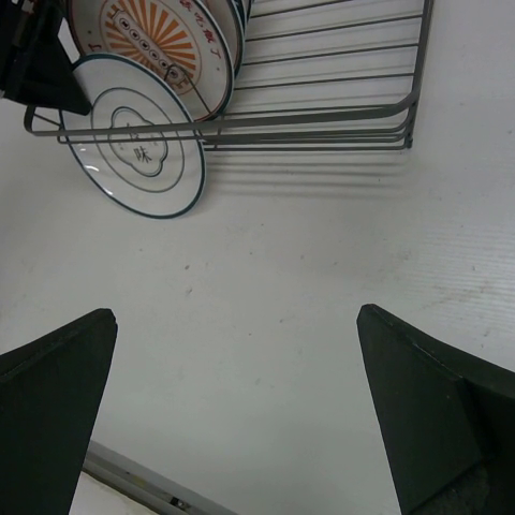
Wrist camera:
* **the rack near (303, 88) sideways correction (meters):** right by 0.062
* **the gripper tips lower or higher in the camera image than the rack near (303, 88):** lower
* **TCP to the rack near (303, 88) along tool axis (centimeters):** 34.2
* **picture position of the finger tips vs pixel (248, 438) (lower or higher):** higher
